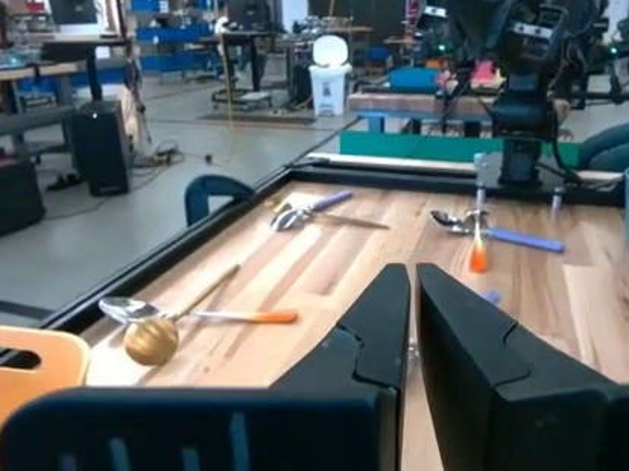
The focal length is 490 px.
How far is it, along the gripper's heading, from the fingertips to the gold spoon @ (149, 333) in cm? Leave out the unit.
Answer: 23.0
How far to the side of the end effector does the gold spoon @ (149, 333) lie in cm?
Answer: 18.3 to the left
End effector frame, image vertical: up or down toward the gold spoon @ (149, 333)?
Answer: down
